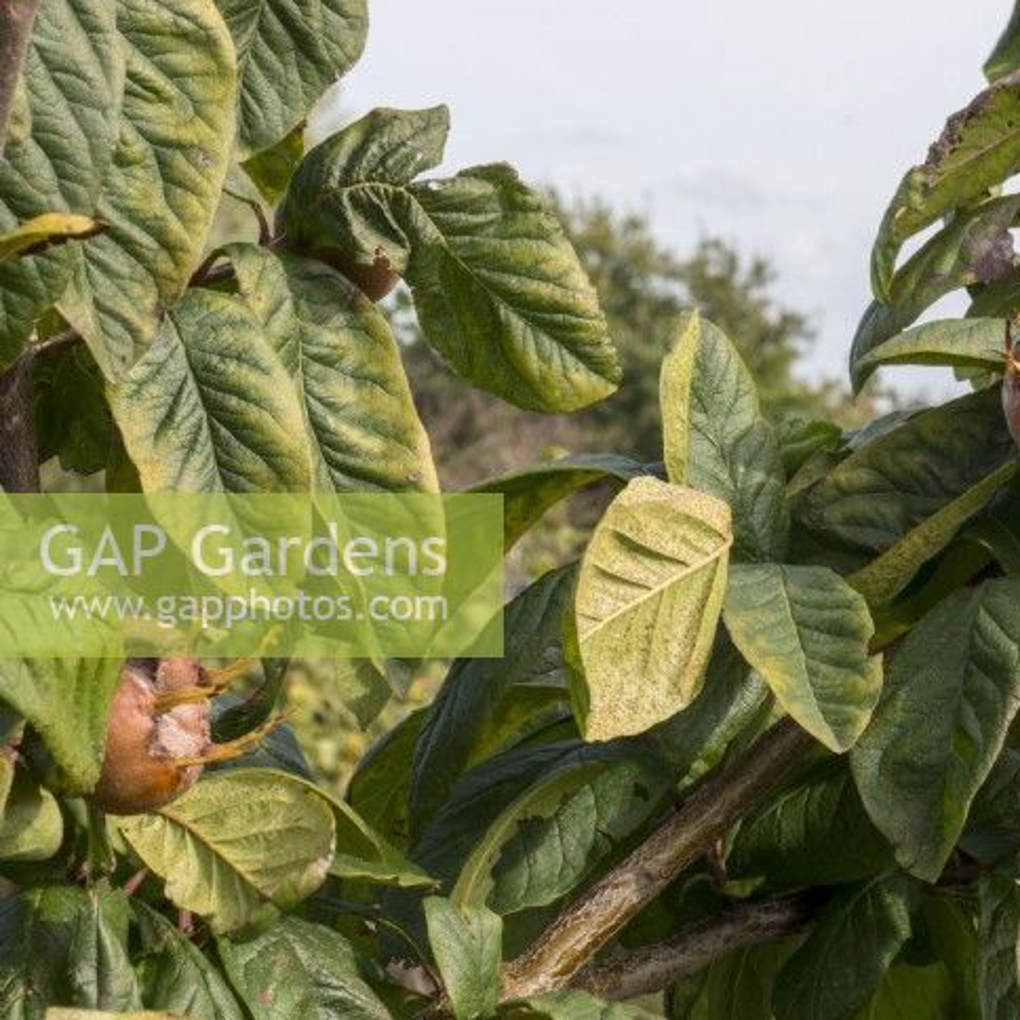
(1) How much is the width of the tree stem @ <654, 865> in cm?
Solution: 1.1cm.
